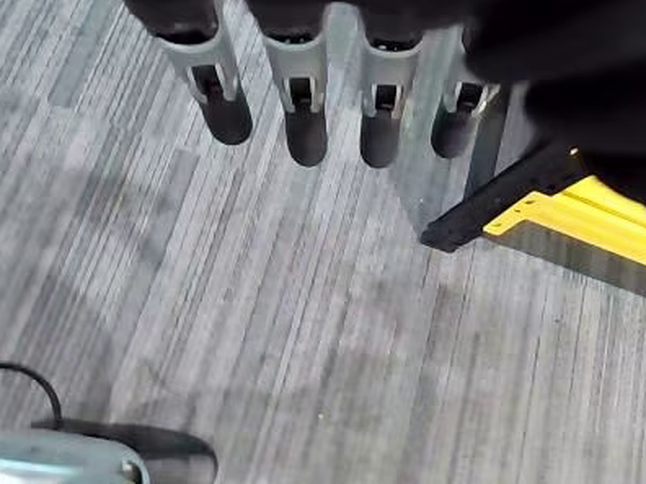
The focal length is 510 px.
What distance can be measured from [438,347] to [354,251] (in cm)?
17.0

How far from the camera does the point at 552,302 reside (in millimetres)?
714

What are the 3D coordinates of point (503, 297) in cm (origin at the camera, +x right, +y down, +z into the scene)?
(25.5, 7.9, 70.0)

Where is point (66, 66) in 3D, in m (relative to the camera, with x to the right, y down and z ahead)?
(-0.319, -0.218, 0.679)

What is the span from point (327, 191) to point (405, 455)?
35.8 centimetres

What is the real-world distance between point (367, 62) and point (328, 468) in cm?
55.8

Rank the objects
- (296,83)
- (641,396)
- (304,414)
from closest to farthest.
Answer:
(296,83) → (304,414) → (641,396)

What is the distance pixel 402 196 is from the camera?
70.6 centimetres

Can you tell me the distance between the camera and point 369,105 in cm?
17.9

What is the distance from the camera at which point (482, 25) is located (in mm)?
73

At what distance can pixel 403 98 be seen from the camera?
16.6cm

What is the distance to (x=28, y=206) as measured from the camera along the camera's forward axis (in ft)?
2.052

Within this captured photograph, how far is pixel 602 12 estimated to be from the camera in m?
0.060

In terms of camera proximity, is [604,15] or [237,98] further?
[237,98]

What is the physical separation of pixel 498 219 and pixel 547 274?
0.656 ft

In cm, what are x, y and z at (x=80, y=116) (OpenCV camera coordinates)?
(-29.7, -15.3, 66.4)

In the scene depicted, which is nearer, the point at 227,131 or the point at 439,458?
the point at 227,131

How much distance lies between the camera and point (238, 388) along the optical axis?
1.975 ft

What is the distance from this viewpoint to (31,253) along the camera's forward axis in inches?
24.06

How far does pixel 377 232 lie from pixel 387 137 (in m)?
0.504

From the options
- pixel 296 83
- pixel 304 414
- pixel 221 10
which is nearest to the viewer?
pixel 221 10

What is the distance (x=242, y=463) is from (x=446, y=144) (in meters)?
0.512

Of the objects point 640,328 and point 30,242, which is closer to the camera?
point 30,242
